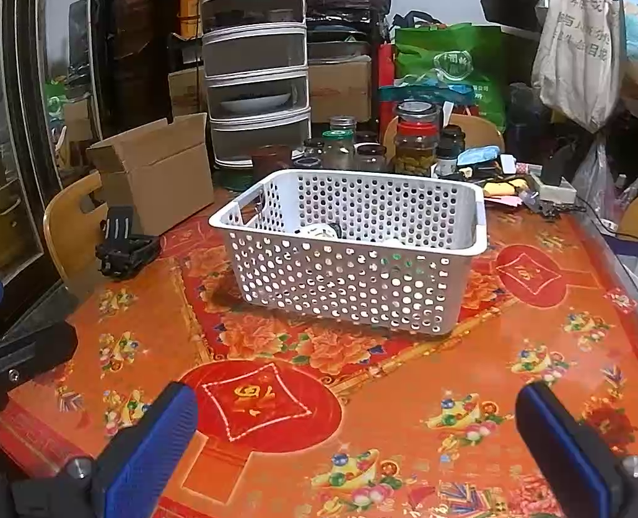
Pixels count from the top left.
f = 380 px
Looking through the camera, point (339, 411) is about 13.3 in away.
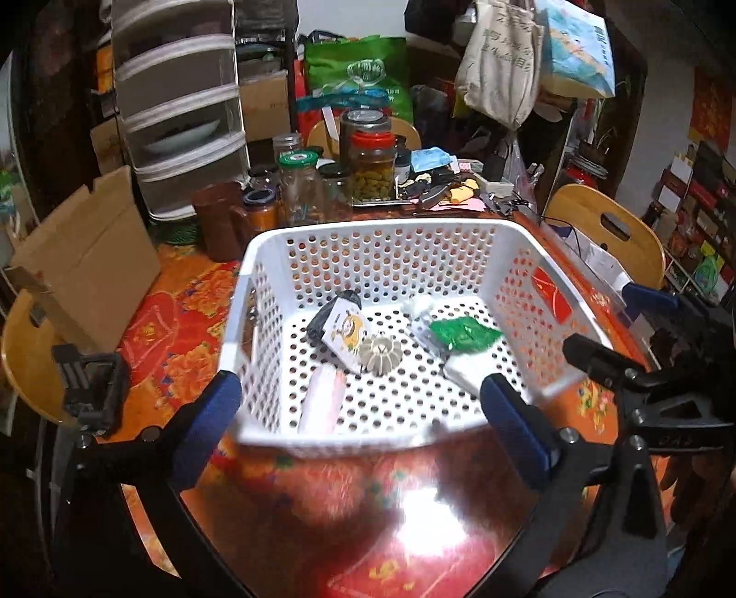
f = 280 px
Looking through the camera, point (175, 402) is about 10.2 in away.
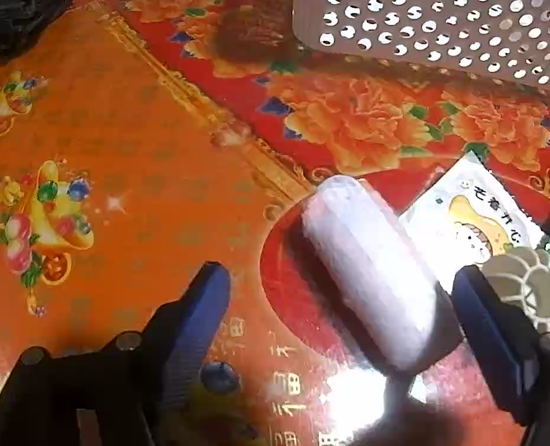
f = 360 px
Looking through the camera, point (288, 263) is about 5.9 in away.
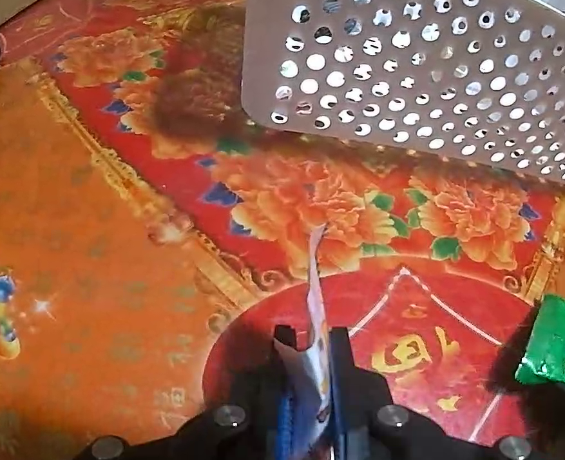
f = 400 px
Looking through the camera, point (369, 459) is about 2.6 in away.
